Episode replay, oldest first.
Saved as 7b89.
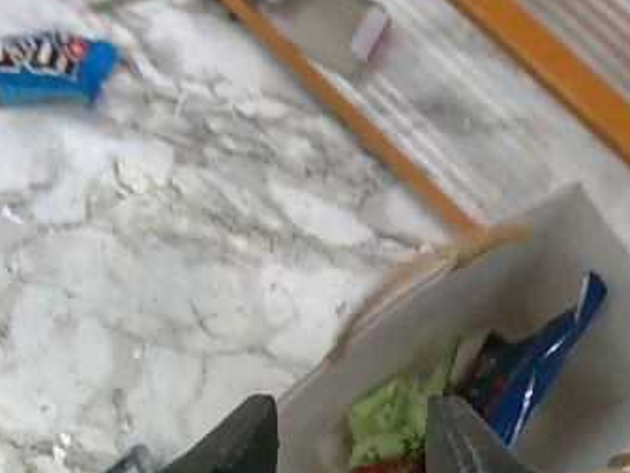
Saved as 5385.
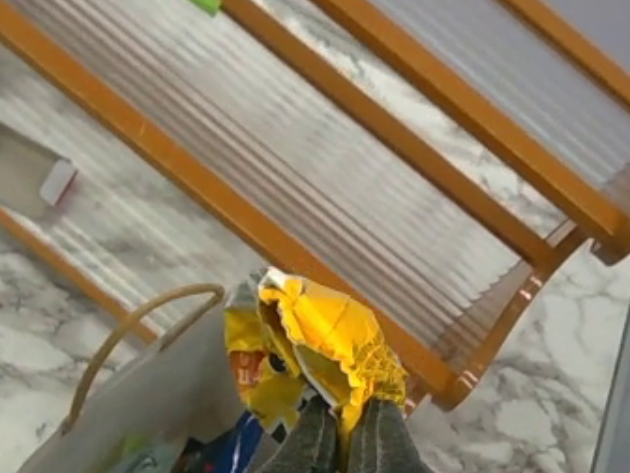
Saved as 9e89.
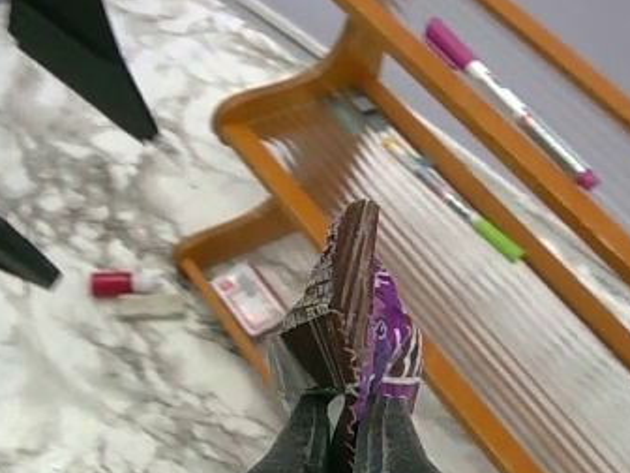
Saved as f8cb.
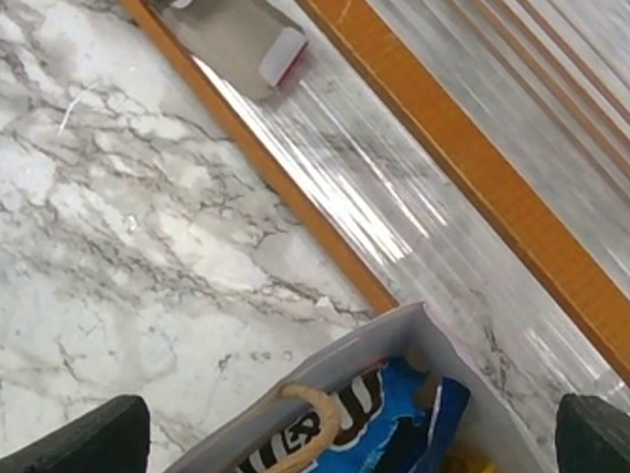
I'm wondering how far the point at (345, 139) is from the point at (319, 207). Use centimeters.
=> 4.5 centimetres
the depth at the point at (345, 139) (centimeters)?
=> 45.2 centimetres
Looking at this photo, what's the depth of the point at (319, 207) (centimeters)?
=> 44.2 centimetres
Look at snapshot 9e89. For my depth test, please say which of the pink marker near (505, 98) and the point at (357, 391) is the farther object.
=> The pink marker near (505, 98)
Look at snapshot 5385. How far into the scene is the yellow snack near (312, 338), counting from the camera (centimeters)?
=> 13.6 centimetres
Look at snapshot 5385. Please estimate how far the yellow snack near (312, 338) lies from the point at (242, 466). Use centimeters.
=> 23.0 centimetres
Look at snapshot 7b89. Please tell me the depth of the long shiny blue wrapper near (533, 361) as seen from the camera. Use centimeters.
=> 27.8 centimetres
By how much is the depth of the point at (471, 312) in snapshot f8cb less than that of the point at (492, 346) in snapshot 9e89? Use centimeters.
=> 22.8 centimetres
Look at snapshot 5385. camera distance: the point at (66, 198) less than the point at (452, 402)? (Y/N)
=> N
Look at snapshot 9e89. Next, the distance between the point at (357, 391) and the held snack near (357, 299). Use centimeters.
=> 1.6 centimetres
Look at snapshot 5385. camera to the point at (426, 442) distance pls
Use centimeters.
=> 56.2 centimetres
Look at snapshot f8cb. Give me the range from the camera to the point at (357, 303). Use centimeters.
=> 42.6 centimetres
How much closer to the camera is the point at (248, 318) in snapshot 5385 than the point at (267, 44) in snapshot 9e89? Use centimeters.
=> 76.3 centimetres
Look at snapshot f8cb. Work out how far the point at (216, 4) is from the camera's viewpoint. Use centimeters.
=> 46.8 centimetres
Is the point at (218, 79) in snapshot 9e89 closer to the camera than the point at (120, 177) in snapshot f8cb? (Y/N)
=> N
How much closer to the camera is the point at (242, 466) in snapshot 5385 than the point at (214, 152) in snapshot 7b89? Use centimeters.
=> 15.9 centimetres
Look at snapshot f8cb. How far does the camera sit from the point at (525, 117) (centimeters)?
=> 45.1 centimetres
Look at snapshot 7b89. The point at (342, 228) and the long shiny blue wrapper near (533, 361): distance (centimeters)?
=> 21.8 centimetres
